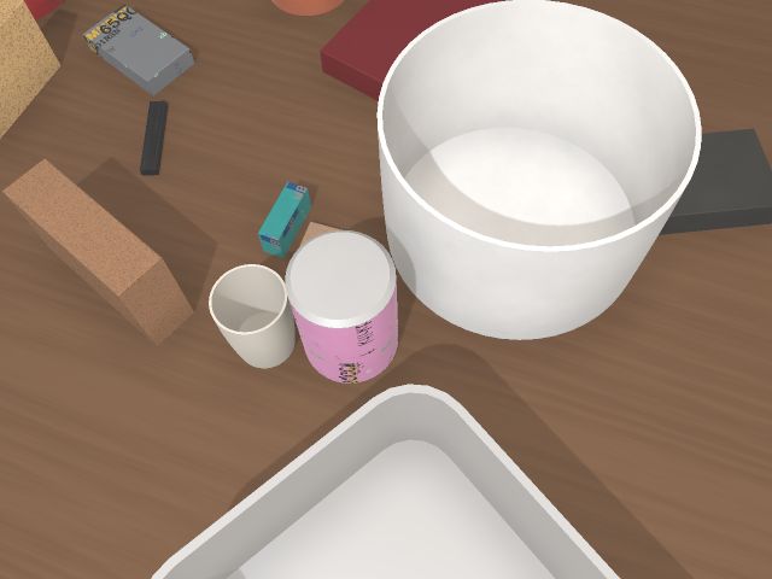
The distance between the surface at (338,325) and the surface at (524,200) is 24 centimeters.
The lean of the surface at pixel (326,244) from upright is 90°.
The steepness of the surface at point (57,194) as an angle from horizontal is 0°.
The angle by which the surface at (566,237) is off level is 0°.
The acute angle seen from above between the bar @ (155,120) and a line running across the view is 88°.
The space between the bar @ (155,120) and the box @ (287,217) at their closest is 12 centimeters.
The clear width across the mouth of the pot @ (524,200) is 21 centimeters.
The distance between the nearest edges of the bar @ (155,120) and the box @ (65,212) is 6 centimeters.
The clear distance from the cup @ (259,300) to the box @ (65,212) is 4 centimeters.
